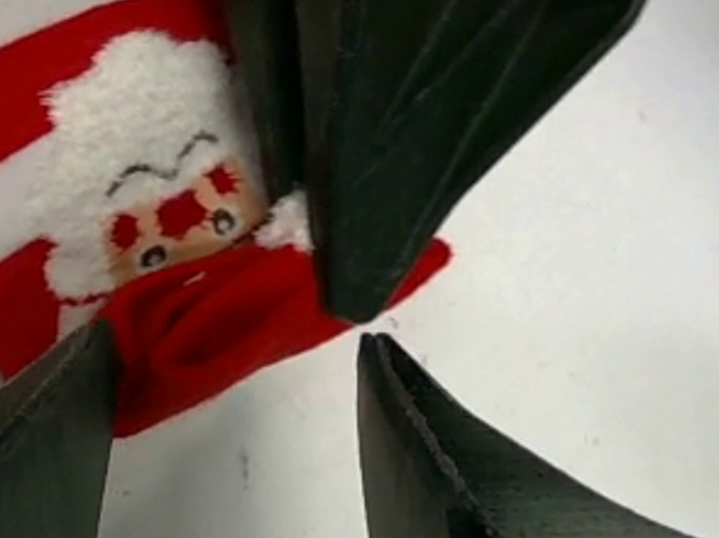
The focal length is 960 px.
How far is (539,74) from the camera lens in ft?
0.570

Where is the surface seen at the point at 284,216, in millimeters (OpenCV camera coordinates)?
(-14, -10, 177)

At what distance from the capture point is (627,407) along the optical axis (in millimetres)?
297

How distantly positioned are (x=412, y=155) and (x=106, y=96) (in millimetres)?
56

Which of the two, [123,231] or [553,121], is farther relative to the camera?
[553,121]

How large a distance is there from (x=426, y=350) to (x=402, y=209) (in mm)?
74

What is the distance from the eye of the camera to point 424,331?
0.783 ft

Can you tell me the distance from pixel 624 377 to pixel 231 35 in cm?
18.0

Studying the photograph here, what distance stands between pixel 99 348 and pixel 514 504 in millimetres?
73

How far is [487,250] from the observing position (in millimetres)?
261

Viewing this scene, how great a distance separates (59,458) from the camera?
111 mm

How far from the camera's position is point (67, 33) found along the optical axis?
0.552ft

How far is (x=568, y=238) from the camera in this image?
0.951 feet

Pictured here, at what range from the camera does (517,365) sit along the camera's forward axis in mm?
263

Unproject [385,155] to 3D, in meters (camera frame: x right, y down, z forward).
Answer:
(0.004, -0.019, 0.164)

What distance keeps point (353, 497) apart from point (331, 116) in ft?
0.315

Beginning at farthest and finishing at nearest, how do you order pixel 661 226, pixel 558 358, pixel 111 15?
pixel 661 226 > pixel 558 358 > pixel 111 15

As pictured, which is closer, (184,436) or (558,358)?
(184,436)

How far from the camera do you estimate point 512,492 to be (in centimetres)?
8.8

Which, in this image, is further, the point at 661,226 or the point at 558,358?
the point at 661,226

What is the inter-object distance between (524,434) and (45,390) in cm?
17.2

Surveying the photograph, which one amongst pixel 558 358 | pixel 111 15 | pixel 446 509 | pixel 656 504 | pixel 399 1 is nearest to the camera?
pixel 446 509

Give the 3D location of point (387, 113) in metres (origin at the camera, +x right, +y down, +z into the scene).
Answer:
(0.004, -0.026, 0.160)
